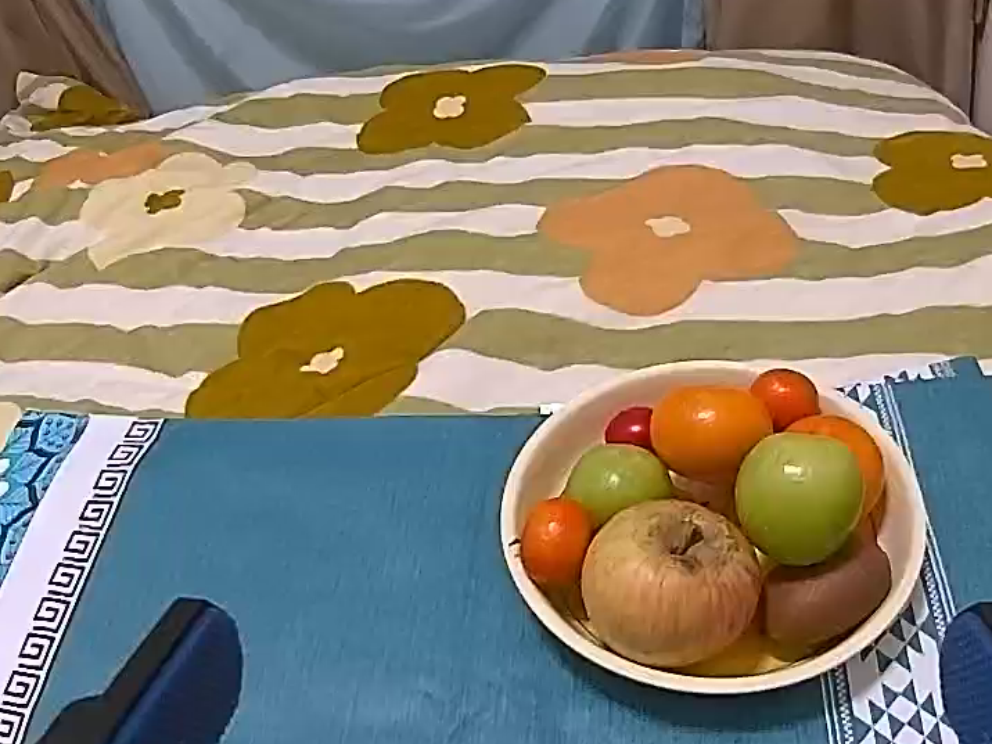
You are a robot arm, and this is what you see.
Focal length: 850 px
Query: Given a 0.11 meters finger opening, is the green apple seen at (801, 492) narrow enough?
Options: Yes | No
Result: Yes
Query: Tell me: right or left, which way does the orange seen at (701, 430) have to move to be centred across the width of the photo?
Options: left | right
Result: left
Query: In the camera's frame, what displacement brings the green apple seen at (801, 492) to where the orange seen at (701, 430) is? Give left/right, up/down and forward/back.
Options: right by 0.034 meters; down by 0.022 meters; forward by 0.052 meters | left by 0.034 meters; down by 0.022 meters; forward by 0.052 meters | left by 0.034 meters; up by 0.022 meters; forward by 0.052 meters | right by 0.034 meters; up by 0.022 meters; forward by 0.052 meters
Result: left by 0.034 meters; up by 0.022 meters; forward by 0.052 meters
